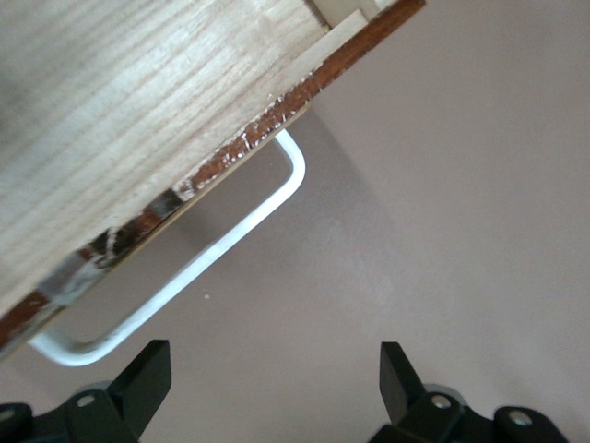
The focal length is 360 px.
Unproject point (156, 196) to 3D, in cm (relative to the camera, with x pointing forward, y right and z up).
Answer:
(16.0, -6.4, 1.3)

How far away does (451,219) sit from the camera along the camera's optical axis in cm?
38.3

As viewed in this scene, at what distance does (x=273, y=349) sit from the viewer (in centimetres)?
35.6

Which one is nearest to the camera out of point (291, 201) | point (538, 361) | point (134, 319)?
point (134, 319)

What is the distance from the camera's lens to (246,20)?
0.679ft

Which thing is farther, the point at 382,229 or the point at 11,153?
the point at 382,229

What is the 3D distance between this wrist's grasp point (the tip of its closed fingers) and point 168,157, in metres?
0.129

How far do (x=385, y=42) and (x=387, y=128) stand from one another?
0.082 m

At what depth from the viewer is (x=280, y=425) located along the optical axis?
0.365 meters

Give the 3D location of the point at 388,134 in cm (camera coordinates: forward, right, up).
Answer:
(35.8, 9.1, 9.2)

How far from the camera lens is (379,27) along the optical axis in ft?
0.519

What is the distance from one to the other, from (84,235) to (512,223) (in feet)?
1.352

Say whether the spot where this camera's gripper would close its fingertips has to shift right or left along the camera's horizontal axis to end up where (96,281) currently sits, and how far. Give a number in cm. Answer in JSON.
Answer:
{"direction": "left", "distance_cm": 7.4}

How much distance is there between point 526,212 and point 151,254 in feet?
1.317

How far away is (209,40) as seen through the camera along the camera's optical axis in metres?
0.204

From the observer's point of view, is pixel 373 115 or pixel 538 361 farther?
pixel 538 361

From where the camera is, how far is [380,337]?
0.379m

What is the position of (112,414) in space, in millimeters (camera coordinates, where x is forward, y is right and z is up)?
(96, -50, -51)

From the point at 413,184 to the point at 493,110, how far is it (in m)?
0.120

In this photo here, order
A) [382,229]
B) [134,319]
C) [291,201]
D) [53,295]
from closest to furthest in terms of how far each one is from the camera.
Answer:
[53,295] < [134,319] < [291,201] < [382,229]

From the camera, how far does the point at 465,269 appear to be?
0.392 meters

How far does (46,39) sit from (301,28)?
0.138 m

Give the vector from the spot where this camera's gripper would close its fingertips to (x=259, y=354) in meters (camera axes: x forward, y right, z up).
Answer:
(0.189, -0.028, -0.066)

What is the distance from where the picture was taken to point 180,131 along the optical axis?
0.682 feet

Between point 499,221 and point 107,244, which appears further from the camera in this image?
point 499,221

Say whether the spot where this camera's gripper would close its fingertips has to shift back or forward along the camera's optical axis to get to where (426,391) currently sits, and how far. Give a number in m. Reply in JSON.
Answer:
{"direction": "back", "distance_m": 0.049}

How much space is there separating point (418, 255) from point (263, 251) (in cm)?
16.5
